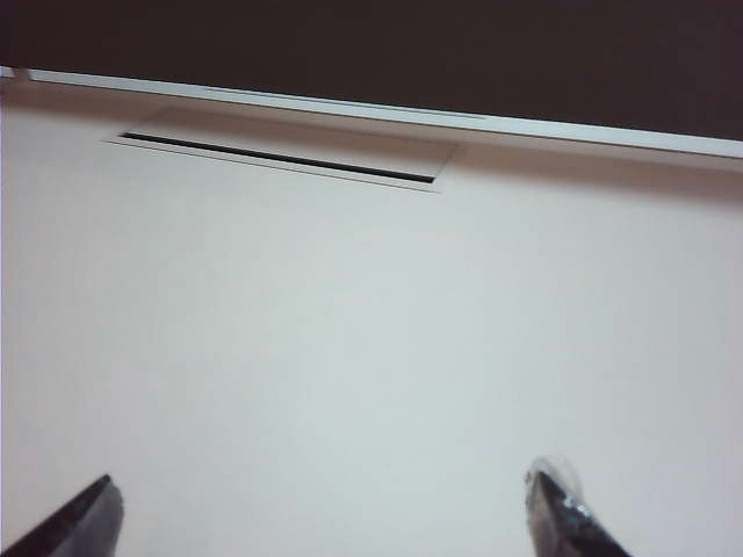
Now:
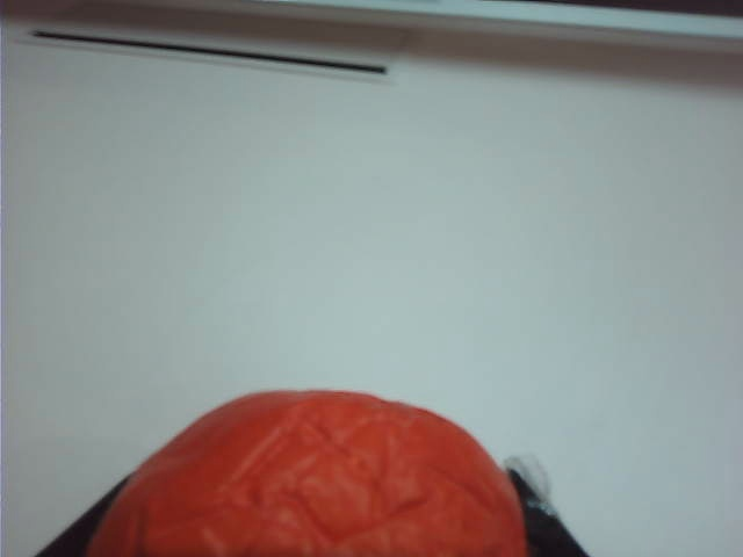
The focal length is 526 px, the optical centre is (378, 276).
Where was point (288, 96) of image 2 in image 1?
[347, 202]
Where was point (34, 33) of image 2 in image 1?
[123, 134]
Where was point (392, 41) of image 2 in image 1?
[440, 153]
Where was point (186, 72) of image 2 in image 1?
[257, 176]
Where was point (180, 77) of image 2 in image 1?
[252, 180]
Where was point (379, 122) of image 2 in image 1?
[428, 229]
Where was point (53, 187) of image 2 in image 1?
[140, 278]
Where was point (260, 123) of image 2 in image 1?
[322, 226]
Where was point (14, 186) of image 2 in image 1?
[106, 275]
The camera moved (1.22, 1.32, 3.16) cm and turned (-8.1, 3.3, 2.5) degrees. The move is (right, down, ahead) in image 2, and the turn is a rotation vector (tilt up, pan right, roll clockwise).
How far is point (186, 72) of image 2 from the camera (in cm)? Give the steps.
Same point in image 1: (257, 176)
Lens distortion: small
Without the rotation = (257, 176) rotated by (8.1, -3.3, -2.5) degrees = (213, 100)
Shift in y = 100 - 72 = 28 px
Pixels from centre = 100 - 276 = -176 px
Depth = (focal length · move down - pixels from centre · move ahead) / shift = (526 · 1.32 - (-176) · 3.16) / 28 = (694.32 - (-556.16)) / 28 = 1250.48 / 28 = 44.7 cm
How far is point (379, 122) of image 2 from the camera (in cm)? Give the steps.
Same point in image 1: (428, 229)
Lens distortion: small
Without the rotation = (428, 229) rotated by (8.1, -3.3, -2.5) degrees = (395, 151)
Shift in y = 151 - 122 = 29 px
Pixels from centre = 151 - 276 = -125 px
Depth = (focal length · move down - pixels from centre · move ahead) / shift = (526 · 1.32 - (-125) · 3.16) / 29 = (694.32 - (-395)) / 29 = 1089.32 / 29 = 37.6 cm
